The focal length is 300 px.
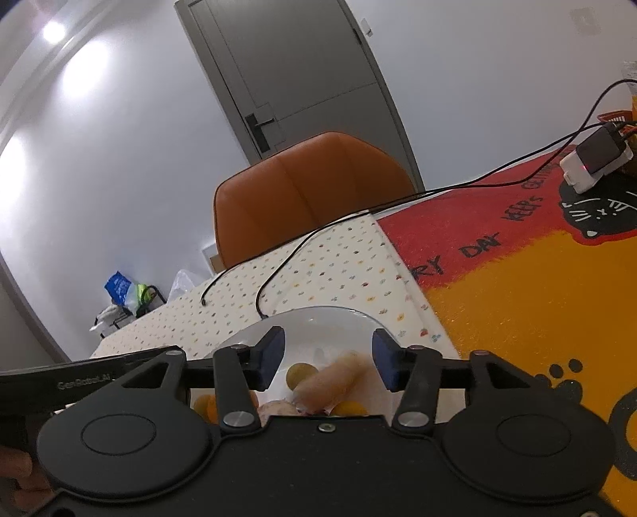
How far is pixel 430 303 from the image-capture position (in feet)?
0.86

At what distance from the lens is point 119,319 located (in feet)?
5.74

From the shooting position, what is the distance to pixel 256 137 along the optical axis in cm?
152.3

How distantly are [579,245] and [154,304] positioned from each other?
2.16m

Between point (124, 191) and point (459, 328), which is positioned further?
point (124, 191)

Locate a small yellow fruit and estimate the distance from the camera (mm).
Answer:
(299, 374), 209 mm

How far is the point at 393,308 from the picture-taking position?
0.27m

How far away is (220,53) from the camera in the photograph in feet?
4.22

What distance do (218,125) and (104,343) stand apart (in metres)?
1.35

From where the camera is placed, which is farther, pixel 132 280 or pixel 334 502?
pixel 132 280

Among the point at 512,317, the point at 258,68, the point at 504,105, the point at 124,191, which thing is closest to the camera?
the point at 512,317

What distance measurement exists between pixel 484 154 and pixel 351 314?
96.6cm

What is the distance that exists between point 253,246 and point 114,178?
5.219 feet

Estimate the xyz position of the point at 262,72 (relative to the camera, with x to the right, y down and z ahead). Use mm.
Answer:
(-359, -1054, 1370)

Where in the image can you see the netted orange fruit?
(331, 382)

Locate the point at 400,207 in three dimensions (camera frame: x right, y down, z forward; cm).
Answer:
(12.2, -9.2, 48.1)

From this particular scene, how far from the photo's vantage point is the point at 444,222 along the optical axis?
0.38 meters

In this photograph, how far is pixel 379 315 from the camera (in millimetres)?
270

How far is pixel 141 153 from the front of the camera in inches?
57.84
